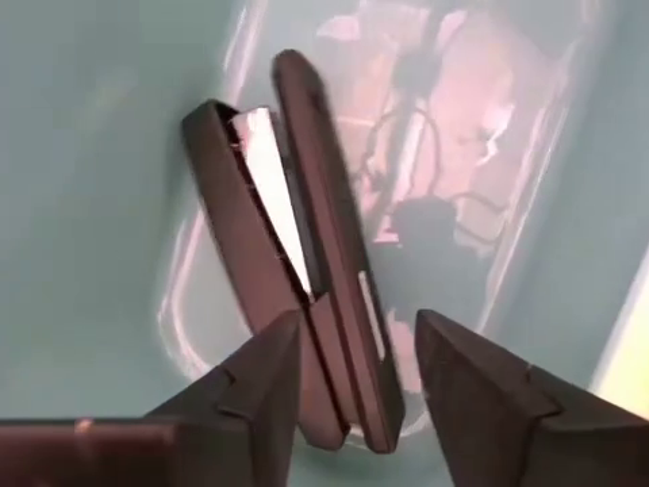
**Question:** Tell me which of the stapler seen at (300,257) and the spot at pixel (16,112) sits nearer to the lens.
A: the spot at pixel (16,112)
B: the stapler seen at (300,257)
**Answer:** A

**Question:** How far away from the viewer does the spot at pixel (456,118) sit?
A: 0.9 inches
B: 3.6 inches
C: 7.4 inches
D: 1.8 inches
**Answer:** C

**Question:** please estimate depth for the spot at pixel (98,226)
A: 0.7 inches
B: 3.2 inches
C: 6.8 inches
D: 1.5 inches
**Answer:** C

